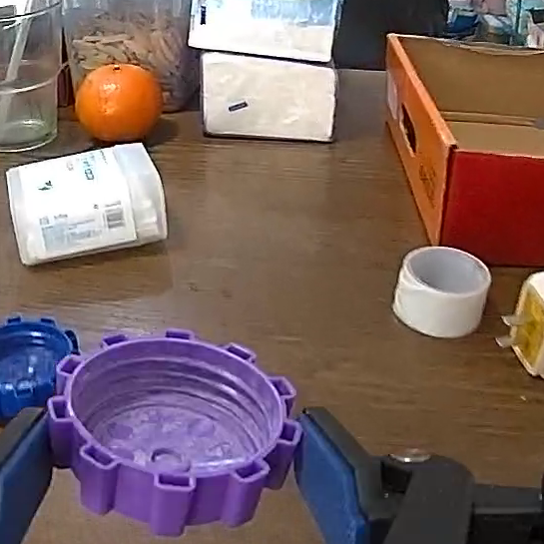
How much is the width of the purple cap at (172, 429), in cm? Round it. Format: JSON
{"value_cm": 5}
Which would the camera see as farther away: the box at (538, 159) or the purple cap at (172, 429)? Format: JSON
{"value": "box"}
